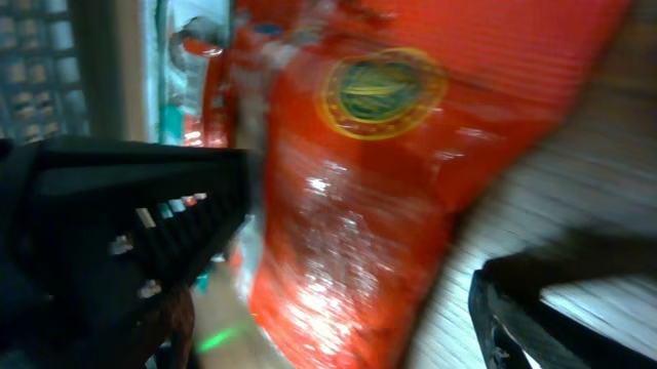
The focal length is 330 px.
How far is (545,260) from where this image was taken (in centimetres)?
8.1

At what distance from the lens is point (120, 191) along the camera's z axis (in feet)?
0.329

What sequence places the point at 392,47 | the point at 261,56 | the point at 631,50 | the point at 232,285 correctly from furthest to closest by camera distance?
the point at 232,285
the point at 261,56
the point at 392,47
the point at 631,50

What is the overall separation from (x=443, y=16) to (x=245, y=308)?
0.219 meters

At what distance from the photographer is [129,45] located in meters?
0.343

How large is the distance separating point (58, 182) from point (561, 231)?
0.132m

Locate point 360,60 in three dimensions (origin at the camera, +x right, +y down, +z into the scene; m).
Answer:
(0.009, -0.032, 0.088)

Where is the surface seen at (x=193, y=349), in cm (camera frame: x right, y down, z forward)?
(-15.0, 18.8, 37.5)

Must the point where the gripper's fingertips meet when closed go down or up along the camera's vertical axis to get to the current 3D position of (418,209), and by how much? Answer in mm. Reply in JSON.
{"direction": "up", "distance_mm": 28}

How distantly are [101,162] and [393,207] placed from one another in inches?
4.03

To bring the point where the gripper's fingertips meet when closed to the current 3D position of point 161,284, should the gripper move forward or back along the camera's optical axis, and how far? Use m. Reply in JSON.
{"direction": "forward", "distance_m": 0.022}

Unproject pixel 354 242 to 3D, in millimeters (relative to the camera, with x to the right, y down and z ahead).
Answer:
(8, 17, 93)

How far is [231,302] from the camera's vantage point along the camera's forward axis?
0.256 metres

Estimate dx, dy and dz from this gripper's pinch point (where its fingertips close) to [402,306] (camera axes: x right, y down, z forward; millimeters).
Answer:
(22, 1, 0)

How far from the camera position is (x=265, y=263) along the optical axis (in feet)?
0.414

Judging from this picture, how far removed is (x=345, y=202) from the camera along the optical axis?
9.2 cm

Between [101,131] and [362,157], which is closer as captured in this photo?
[362,157]

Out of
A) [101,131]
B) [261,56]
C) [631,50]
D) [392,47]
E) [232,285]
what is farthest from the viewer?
[101,131]

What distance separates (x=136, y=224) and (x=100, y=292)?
0.023 m

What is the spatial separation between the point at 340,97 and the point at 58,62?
406mm

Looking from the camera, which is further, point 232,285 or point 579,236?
point 232,285

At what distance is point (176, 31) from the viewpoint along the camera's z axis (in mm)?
190

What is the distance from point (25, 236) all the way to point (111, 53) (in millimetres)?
389

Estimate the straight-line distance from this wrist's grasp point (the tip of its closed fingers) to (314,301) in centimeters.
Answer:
1.6

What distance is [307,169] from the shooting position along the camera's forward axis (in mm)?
98

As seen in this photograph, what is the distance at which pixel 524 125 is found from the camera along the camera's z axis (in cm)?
7.4
